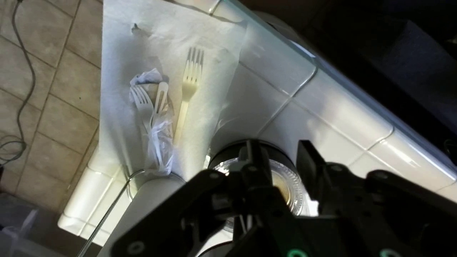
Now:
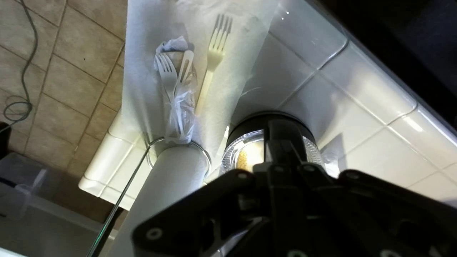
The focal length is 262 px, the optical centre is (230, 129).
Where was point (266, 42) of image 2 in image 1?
[238, 72]
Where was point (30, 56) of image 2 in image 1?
[27, 97]
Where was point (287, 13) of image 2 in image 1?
[255, 44]
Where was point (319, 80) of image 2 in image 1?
[293, 107]
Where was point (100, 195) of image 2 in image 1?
[80, 234]
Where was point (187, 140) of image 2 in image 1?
[167, 172]
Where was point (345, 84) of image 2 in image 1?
[320, 110]
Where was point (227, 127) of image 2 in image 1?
[206, 157]
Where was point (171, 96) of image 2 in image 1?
[148, 127]
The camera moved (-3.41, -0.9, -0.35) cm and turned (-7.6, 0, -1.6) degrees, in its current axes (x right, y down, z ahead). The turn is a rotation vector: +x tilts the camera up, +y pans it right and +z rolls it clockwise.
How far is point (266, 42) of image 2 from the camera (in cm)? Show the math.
In image 1: (238, 72)
Lens distortion: small
Corrected for the turn = (238, 72) rotated by (7.6, 0, 1.6) degrees = (240, 35)
Disparity in x = 240 - 266 = -26 px
Pixels from centre = 240 - 230 = 10 px
Depth = (focal length * move right - pixels from centre * move ahead) / disparity = (262 * (-3.41) - 10 * (-0.35)) / (-26) = (-893.42 - (-3.5)) / (-26) = -889.92 / (-26) = 34.2 cm
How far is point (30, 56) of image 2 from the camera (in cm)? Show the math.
In image 1: (27, 97)
Lens distortion: small
Corrected for the turn = (27, 97) rotated by (7.6, 0, 1.6) degrees = (23, 55)
Disparity in x = 23 - 30 = -7 px, too small to triangulate
Depth by eye: about 139.4 cm
